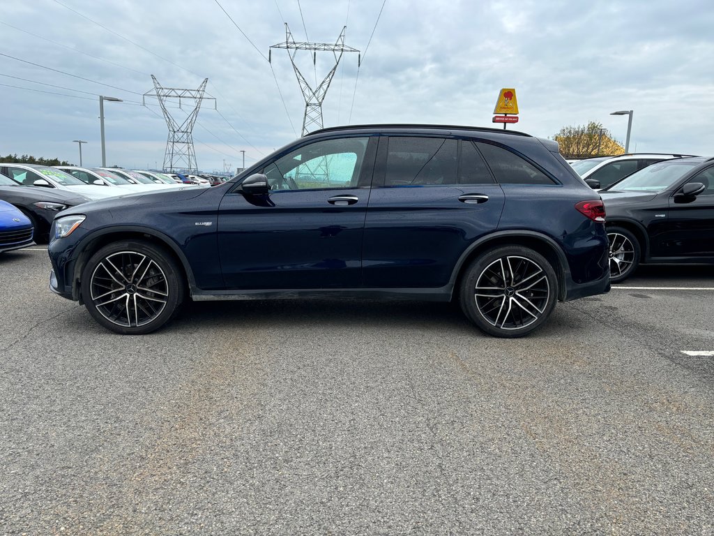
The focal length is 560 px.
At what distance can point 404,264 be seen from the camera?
15.4 ft

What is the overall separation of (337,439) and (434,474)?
56cm

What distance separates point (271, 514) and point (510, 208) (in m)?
3.27

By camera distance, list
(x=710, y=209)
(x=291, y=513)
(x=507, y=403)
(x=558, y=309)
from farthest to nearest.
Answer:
(x=710, y=209)
(x=558, y=309)
(x=507, y=403)
(x=291, y=513)

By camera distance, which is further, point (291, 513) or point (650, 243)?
point (650, 243)

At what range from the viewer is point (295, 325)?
503 cm

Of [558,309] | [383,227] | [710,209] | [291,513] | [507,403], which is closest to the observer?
[291,513]

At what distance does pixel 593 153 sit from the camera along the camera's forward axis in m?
47.0

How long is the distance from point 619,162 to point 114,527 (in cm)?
1037

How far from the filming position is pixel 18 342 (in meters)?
4.42

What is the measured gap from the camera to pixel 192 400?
3.34 m

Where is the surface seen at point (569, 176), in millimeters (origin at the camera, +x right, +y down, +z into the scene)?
(1830, -784, 4844)

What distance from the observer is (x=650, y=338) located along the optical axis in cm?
477

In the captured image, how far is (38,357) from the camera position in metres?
4.06

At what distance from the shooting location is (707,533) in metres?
2.15

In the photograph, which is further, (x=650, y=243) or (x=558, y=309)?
(x=650, y=243)

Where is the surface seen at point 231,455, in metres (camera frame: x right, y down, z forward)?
(-0.60, 0.90, 2.69)

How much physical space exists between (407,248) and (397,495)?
8.41 ft

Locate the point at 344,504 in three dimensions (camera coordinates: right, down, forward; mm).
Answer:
(-50, 971, 2305)

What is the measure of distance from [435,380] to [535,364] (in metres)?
0.86

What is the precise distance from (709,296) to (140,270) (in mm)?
6198

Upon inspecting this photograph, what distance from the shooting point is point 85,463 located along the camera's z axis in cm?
260

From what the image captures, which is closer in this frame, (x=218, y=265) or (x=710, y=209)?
(x=218, y=265)
